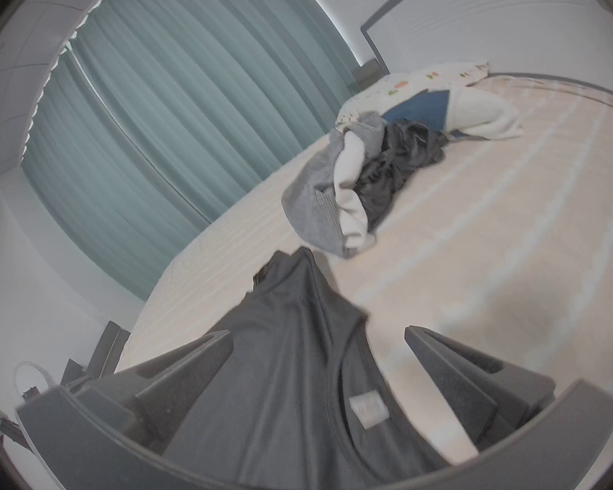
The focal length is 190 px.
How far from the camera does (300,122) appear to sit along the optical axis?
123.6 centimetres

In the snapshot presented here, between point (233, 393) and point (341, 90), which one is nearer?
point (233, 393)

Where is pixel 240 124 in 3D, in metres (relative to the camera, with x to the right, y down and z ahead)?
(-0.482, -0.857, 1.171)

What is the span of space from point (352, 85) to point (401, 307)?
1622 millimetres

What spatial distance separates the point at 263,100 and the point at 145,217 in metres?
1.427

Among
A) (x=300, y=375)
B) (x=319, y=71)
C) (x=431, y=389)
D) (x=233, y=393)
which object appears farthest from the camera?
(x=319, y=71)

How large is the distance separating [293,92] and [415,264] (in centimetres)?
145.2

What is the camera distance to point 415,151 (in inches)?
10.74

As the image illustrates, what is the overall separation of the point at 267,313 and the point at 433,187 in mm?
310

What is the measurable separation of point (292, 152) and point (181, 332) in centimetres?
133.8

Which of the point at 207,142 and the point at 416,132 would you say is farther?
the point at 207,142

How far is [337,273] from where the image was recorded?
25.2cm

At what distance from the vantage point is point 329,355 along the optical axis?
168 millimetres

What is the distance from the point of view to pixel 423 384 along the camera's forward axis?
0.114 m

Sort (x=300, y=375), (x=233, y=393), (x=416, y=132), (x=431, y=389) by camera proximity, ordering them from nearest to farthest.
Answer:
1. (x=431, y=389)
2. (x=300, y=375)
3. (x=233, y=393)
4. (x=416, y=132)

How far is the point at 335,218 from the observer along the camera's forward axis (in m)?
0.236

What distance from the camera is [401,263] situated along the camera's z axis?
0.202 metres

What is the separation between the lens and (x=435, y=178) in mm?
249

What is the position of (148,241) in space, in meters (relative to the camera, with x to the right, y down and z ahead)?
(-1.560, -0.019, 1.550)

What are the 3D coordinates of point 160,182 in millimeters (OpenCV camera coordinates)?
(-1206, -500, 1278)

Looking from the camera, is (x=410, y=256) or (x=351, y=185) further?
(x=351, y=185)

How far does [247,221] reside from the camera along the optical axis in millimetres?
682

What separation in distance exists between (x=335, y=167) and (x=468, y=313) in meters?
0.225
